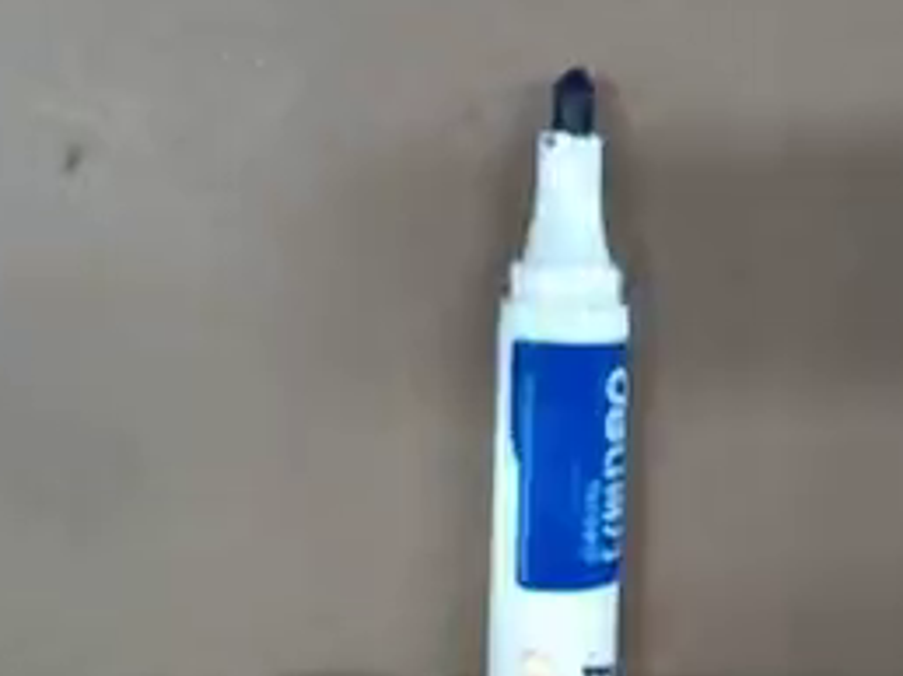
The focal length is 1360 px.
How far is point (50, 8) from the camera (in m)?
0.161
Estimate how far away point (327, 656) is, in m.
0.168
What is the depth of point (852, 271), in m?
0.162
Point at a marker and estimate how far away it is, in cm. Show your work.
Pixel: (558, 604)
Edges: (489, 614), (622, 620)
Span in the image = sqrt((622 - 489)^2 + (620 - 614)^2) = 133 px
True span: about 1.5 cm
Depth = focal length * true span / span in the image = 1360 * 1.5 / 133 = 15.3 cm
